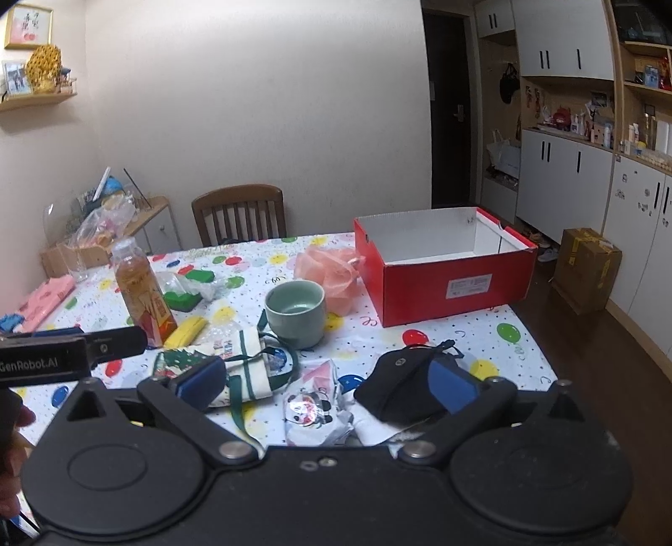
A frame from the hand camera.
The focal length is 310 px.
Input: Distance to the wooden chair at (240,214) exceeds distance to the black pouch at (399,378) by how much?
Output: about 1092 mm
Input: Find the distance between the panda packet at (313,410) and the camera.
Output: about 323 mm
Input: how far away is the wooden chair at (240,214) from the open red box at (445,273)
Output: about 1203 mm
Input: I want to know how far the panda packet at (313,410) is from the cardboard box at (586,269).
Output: about 1849 mm
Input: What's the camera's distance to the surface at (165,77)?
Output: about 1045 mm
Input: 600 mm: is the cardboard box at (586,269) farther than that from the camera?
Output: yes
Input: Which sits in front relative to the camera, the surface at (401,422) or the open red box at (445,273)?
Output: the surface at (401,422)
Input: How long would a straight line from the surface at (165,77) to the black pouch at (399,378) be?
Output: about 1516 mm
